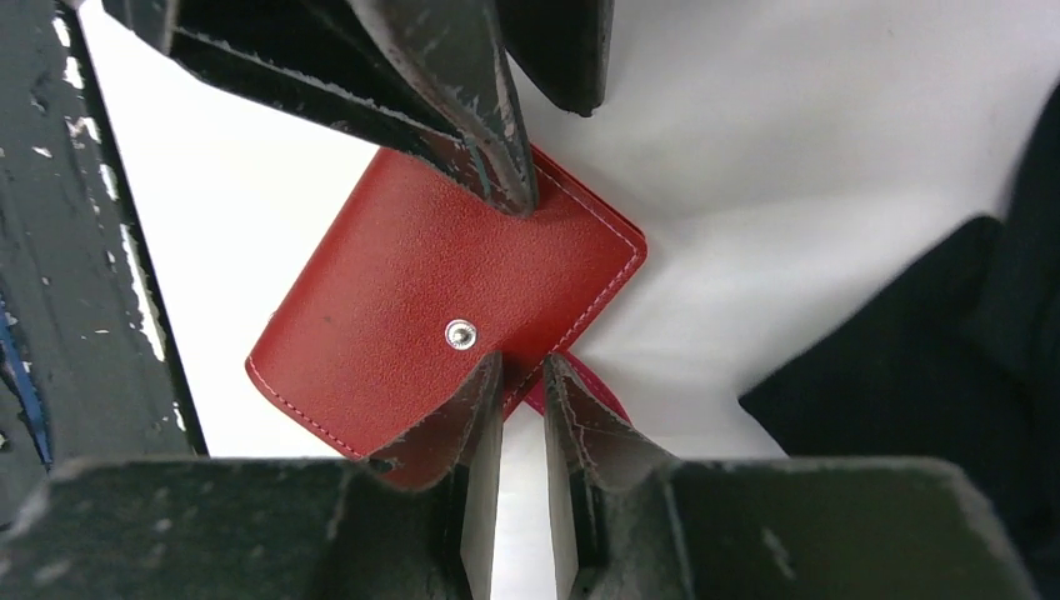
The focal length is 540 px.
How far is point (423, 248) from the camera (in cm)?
14.7
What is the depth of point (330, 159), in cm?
16.3
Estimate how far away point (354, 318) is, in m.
0.152
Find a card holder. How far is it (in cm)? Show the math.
Pixel: (439, 281)
Edges: (325, 441), (548, 159)
Apparent size = sqrt((548 - 325)**2 + (441 - 159)**2) = 360 px
Physical size ~ 10.4 cm
Distance from the camera = focal length * physical size / apparent size = 540 * 10.4 / 360 = 15.6 cm
